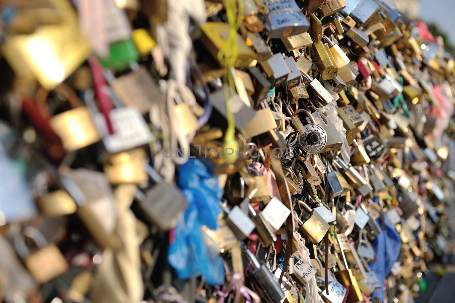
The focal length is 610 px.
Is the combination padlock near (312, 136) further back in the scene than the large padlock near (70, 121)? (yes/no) yes
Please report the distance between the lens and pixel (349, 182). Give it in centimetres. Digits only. 122.3
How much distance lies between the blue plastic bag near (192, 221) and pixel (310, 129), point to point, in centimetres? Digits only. 35.0
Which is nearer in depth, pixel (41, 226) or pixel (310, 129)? pixel (41, 226)
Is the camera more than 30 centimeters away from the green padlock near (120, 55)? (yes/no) yes
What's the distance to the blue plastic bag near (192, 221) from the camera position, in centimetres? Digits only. 75.7
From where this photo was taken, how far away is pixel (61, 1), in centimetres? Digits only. 61.3
